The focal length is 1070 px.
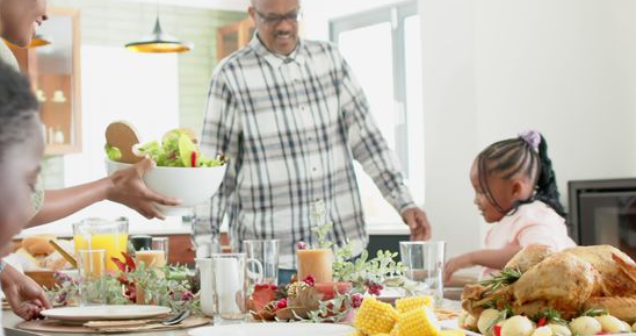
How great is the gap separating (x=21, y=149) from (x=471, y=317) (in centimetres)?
81

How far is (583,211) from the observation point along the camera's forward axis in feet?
12.5

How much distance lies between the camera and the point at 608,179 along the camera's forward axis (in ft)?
12.3

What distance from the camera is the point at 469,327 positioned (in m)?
1.54

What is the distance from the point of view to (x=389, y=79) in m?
8.08

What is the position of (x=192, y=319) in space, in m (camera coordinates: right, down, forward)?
(-0.24, 0.28, 1.99)

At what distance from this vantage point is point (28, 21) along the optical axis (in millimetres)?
1794

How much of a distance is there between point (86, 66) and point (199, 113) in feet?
3.54

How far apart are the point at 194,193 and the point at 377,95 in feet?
20.0

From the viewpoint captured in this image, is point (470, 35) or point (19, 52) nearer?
point (470, 35)

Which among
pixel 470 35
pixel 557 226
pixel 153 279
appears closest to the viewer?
pixel 153 279

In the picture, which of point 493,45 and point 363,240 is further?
point 493,45

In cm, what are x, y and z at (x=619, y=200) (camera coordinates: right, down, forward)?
(102, 11, 372)

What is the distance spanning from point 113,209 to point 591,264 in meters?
7.36

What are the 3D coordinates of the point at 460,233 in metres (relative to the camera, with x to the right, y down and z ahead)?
(0.48, 0.22, 3.67)

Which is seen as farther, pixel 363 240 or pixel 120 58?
pixel 120 58

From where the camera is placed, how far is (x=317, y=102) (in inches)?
128

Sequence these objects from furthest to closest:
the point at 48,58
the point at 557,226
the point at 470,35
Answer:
the point at 48,58 > the point at 470,35 > the point at 557,226

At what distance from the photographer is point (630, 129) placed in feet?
13.7

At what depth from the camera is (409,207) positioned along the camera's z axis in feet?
9.97

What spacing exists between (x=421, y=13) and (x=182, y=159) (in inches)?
74.2

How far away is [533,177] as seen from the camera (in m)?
2.96

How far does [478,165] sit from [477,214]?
2.21ft
